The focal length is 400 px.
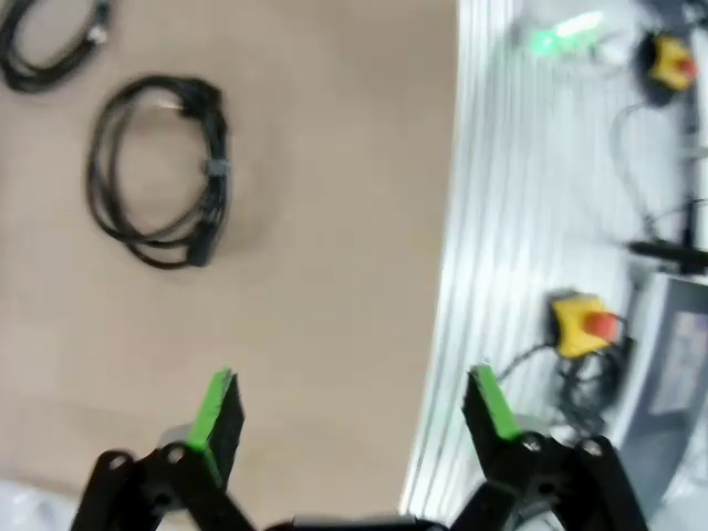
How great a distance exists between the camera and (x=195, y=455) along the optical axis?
93 millimetres

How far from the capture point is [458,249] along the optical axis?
1.735ft

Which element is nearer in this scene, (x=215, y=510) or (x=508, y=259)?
(x=215, y=510)

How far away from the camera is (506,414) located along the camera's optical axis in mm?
110

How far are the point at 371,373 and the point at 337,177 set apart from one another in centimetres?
18.6

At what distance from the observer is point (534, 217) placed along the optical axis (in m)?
0.541

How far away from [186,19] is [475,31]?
0.398 m

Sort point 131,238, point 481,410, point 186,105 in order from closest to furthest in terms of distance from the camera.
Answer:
point 481,410 → point 186,105 → point 131,238

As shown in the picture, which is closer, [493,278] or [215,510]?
[215,510]

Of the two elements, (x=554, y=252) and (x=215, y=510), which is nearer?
(x=215, y=510)

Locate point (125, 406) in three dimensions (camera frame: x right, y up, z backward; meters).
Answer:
(-0.230, -0.135, -0.346)

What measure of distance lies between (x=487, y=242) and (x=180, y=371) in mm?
419

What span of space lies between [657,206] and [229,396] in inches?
30.59

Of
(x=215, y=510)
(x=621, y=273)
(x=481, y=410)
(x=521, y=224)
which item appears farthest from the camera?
(x=621, y=273)

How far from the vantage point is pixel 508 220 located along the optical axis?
21.07 inches

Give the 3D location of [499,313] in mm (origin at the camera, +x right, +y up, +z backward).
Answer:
(214, -58, -555)

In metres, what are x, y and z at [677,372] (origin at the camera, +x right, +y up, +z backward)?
(0.628, -0.190, -0.572)

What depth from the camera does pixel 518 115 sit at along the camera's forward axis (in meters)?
0.515

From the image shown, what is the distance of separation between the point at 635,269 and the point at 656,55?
0.408 metres

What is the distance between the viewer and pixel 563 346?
0.527 metres

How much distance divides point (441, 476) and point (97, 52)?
739 millimetres

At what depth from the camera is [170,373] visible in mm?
348

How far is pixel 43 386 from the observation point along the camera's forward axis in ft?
1.076
